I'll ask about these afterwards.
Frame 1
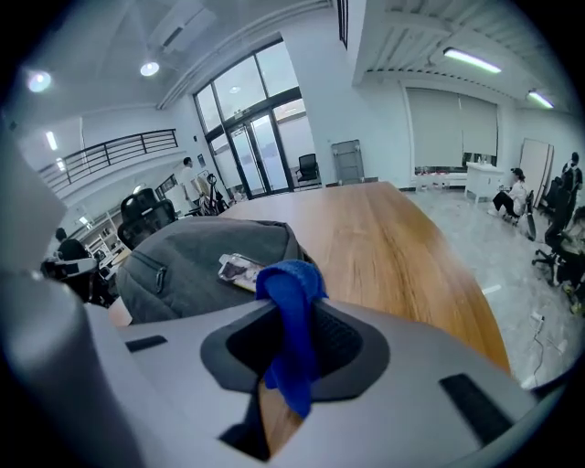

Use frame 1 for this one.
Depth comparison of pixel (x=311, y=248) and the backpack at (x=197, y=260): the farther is pixel (x=311, y=248).
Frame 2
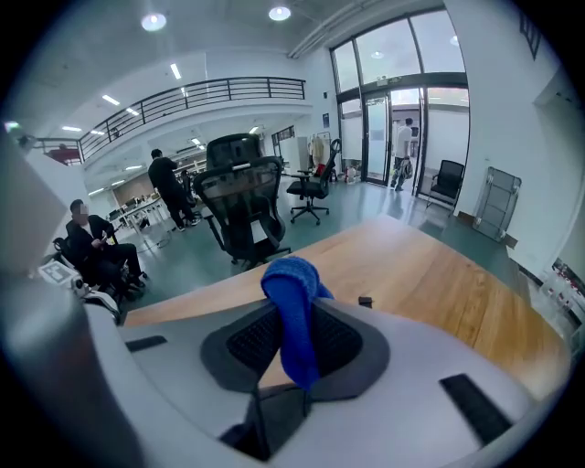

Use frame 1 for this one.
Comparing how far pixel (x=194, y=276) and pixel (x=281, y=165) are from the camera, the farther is pixel (x=281, y=165).
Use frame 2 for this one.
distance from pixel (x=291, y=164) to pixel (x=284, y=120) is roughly 6.2 feet
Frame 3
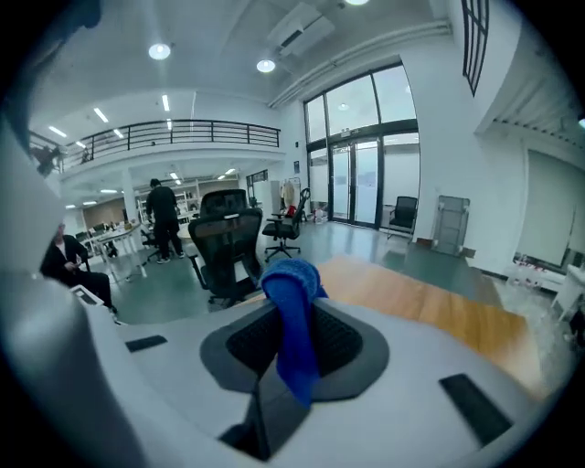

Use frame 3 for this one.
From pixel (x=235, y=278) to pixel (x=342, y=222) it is 13.1 feet.
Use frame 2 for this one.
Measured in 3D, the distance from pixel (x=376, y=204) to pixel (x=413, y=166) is 5.0 feet.
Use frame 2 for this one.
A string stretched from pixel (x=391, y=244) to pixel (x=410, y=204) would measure 9.7 feet.
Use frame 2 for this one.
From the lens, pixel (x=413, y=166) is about 8.1 feet away.
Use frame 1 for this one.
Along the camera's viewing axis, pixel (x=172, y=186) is 15.9 feet out.
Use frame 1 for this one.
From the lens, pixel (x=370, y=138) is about 8.5 feet away.
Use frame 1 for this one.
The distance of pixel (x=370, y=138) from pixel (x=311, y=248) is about 11.7 feet.
